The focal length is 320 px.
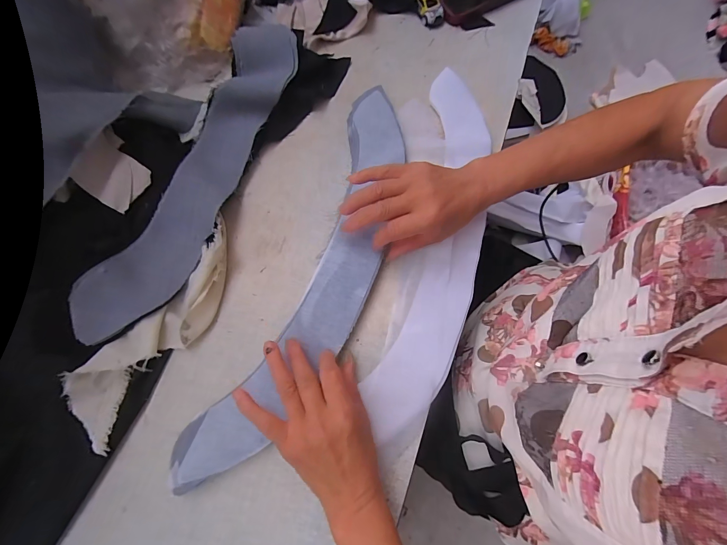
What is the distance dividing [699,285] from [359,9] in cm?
48.5

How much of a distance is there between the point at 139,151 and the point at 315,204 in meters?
0.198

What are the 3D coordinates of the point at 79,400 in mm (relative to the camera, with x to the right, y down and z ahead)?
(-275, 124, 309)

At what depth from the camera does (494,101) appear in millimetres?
425

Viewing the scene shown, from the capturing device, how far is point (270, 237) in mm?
372

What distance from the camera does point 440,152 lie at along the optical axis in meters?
0.389

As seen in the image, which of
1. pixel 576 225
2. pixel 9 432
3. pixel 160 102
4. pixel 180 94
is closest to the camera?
pixel 9 432

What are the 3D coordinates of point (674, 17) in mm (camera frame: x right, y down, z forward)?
(1032, -846, 1060)

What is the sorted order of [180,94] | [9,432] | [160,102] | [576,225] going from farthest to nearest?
[576,225]
[180,94]
[160,102]
[9,432]

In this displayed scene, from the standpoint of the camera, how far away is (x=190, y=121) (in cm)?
40.2

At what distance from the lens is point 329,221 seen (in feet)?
1.238

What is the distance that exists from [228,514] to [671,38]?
1.696 meters

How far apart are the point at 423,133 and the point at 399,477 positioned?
1.294 ft

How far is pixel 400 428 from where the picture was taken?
1.038 ft

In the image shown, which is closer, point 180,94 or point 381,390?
point 381,390

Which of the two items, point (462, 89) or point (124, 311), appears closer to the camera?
point (124, 311)

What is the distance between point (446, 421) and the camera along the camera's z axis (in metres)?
0.384

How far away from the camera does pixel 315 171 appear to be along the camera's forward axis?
1.297 feet

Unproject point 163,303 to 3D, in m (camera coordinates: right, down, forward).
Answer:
(-0.205, 0.032, 0.327)

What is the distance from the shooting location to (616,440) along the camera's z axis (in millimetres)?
175

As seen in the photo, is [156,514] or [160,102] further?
[160,102]

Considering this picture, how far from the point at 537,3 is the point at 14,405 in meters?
0.797

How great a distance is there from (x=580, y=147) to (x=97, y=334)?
50.2 centimetres
